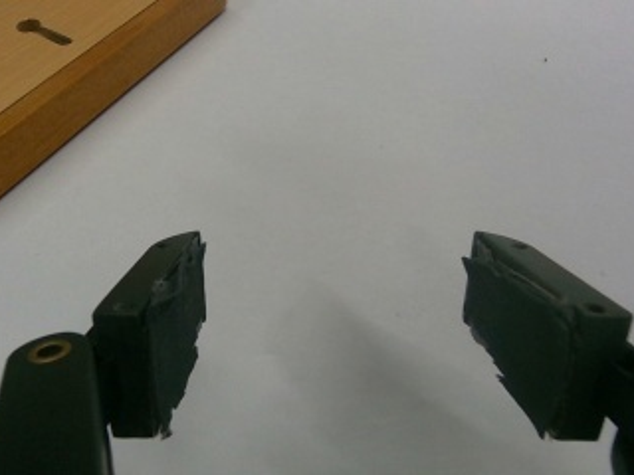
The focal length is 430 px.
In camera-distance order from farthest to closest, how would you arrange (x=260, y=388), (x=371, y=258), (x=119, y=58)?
(x=119, y=58)
(x=371, y=258)
(x=260, y=388)

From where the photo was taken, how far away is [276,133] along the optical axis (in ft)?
0.587

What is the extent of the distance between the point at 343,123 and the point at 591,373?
0.455ft

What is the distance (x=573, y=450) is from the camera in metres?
0.110

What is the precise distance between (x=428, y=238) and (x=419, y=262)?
11 mm

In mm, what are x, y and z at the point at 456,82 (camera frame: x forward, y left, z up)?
(202, -65, 72)

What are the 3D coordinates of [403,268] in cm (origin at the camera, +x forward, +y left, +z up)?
(15.0, -2.9, -1.1)

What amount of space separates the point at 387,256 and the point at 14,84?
0.153 metres

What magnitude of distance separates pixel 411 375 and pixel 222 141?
0.114 meters

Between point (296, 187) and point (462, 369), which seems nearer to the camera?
point (462, 369)

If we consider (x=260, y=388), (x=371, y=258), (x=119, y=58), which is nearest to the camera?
(x=260, y=388)

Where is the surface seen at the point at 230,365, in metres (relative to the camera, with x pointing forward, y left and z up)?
(0.129, 0.026, -0.039)

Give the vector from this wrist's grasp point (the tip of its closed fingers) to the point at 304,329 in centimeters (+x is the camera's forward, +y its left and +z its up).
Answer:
(2.4, 0.8, -2.3)

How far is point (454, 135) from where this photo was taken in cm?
18.4

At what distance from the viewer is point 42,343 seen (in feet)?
0.209

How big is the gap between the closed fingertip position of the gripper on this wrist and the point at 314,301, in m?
0.033

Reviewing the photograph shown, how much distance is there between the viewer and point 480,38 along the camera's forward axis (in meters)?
0.221

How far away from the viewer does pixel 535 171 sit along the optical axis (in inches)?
6.93

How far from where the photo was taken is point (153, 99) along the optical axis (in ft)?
0.609

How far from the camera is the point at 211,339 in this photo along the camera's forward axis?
13.3 cm

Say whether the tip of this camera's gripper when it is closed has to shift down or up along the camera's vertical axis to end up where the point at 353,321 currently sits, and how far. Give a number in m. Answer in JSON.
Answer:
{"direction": "down", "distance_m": 0.021}

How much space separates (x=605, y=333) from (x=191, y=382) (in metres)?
0.104

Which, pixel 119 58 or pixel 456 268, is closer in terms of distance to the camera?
pixel 456 268

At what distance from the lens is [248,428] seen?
0.396 ft

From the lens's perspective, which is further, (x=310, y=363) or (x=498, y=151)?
(x=498, y=151)

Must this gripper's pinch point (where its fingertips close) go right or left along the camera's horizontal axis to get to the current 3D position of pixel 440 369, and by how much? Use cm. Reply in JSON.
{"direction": "right", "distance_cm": 3.4}
